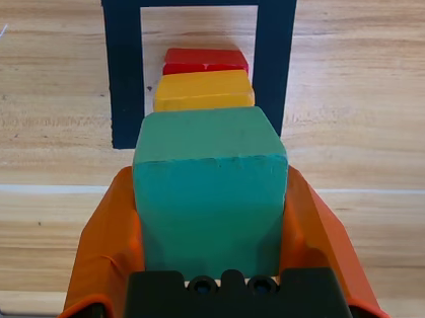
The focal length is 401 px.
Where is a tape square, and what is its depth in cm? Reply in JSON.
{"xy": [126, 52], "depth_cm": 22.2}
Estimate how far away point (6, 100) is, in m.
0.236
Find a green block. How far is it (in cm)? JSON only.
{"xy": [207, 182], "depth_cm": 11.1}
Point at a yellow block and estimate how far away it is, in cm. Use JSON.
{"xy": [203, 92], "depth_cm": 15.6}
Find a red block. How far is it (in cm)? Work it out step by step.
Pixel: (205, 61)
Endpoints: (164, 61), (246, 61)
Span in pixels = 246 - 164 = 82 px
True span: about 4.1 cm
Distance = focal length * true span / span in pixels = 401 * 4.1 / 82 = 20.0 cm
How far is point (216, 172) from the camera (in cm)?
11.0
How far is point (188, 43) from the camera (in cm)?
21.9
